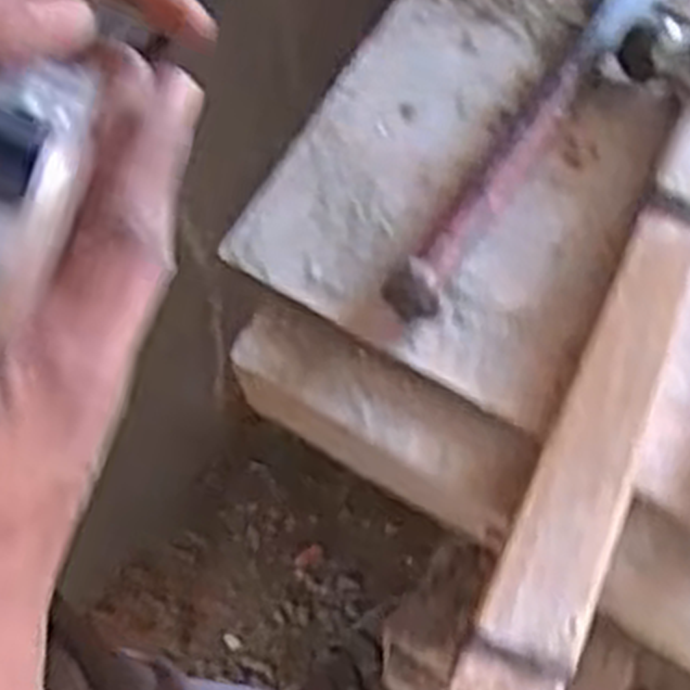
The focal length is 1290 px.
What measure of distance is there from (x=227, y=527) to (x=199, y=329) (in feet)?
1.10

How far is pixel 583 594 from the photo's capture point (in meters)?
0.44

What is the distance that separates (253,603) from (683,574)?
1.07 metres

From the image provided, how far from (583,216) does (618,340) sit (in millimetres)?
75

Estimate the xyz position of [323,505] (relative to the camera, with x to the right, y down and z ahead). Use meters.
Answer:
(-0.025, 0.191, 1.529)

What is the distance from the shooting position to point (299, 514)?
1533 millimetres

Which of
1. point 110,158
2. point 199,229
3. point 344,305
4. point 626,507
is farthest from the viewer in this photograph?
point 199,229

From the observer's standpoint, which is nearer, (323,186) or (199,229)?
(323,186)

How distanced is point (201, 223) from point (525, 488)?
32.14 inches

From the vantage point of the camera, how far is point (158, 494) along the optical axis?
1.56m

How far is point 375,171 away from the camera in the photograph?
1.799ft

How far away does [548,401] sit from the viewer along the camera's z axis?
0.50m

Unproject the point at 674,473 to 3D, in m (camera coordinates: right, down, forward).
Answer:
(0.125, 0.049, 0.483)

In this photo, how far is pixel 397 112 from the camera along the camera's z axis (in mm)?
565

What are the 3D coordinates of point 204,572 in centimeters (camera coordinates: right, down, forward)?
(-16.5, 26.7, 151.7)

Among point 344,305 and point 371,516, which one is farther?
point 371,516

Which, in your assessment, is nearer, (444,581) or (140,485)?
(444,581)

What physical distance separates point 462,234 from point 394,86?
0.09 m

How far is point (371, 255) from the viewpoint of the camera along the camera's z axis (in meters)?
0.53

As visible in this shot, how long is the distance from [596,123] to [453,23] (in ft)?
0.26

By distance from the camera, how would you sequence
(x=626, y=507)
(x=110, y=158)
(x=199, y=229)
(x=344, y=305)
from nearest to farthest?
(x=110, y=158), (x=626, y=507), (x=344, y=305), (x=199, y=229)

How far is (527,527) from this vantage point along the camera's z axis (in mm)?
455

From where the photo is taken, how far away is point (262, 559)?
151.3 centimetres
